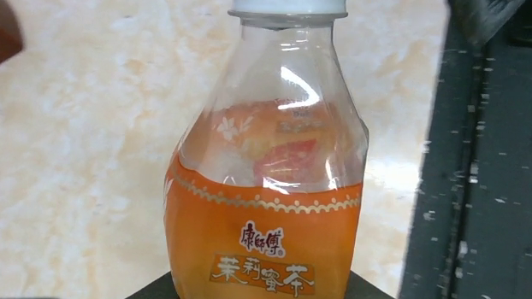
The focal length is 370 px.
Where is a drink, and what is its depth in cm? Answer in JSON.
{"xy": [208, 237], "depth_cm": 8.2}
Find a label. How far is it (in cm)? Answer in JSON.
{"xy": [264, 276], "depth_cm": 7.9}
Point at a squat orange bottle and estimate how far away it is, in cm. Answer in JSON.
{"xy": [268, 161], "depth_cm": 8.2}
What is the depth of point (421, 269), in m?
0.294
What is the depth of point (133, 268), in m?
0.312
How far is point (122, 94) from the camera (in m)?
0.349
